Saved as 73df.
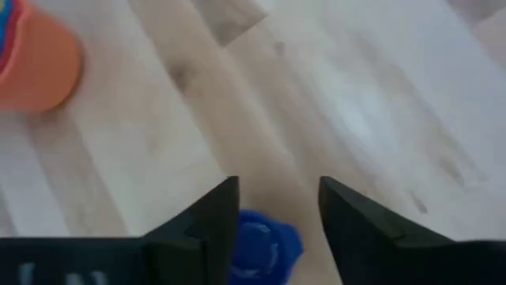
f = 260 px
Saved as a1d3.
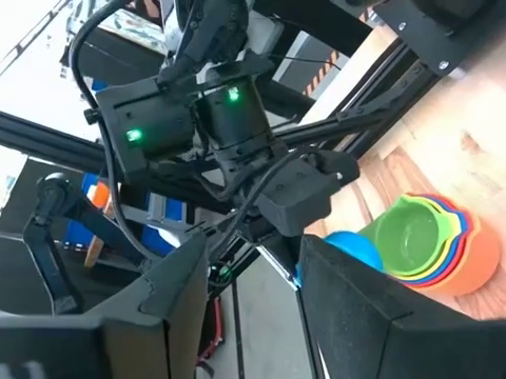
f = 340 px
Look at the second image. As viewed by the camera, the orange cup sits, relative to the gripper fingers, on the right.
